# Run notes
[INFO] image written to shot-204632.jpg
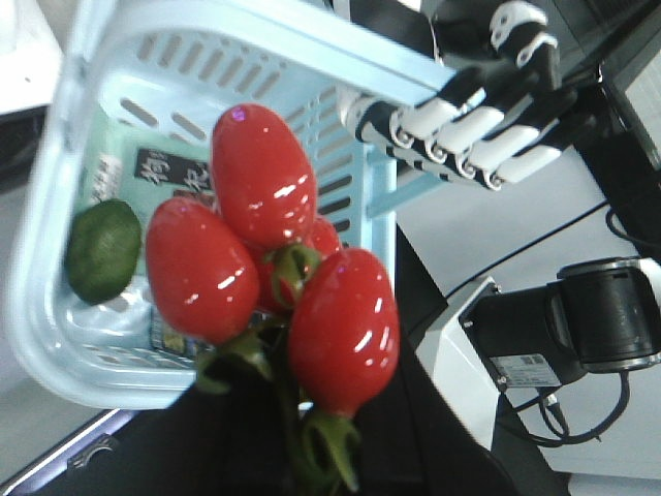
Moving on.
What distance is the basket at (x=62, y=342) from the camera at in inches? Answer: 9.5 in
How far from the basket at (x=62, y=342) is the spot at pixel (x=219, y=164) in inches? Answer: 7.4 in
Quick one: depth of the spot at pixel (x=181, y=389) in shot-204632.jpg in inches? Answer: 11.1 in
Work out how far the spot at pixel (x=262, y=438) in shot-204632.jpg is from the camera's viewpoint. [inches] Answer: 2.9 in
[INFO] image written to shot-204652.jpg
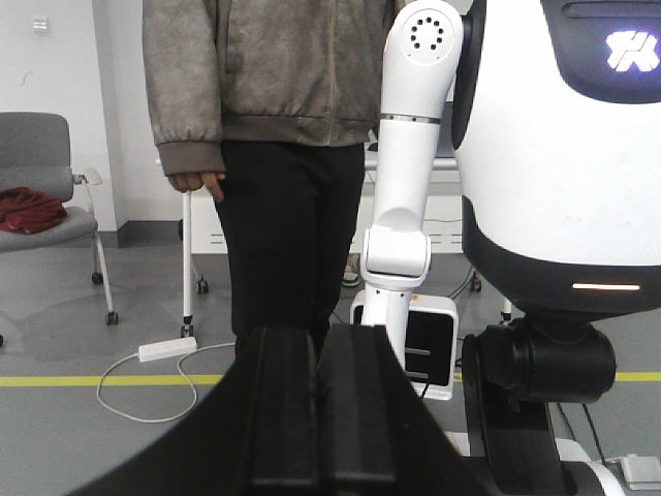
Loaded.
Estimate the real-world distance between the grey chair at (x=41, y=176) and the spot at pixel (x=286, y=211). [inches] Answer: 77.4 in
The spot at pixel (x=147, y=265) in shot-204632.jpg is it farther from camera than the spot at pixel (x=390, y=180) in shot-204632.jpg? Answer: no
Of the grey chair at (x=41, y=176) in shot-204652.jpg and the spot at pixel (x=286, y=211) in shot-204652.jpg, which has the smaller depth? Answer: the spot at pixel (x=286, y=211) in shot-204652.jpg
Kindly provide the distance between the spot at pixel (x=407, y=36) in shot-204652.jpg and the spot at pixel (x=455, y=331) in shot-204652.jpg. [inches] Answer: 51.0 in
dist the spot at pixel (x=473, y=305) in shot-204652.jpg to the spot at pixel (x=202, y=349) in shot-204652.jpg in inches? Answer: 52.3 in
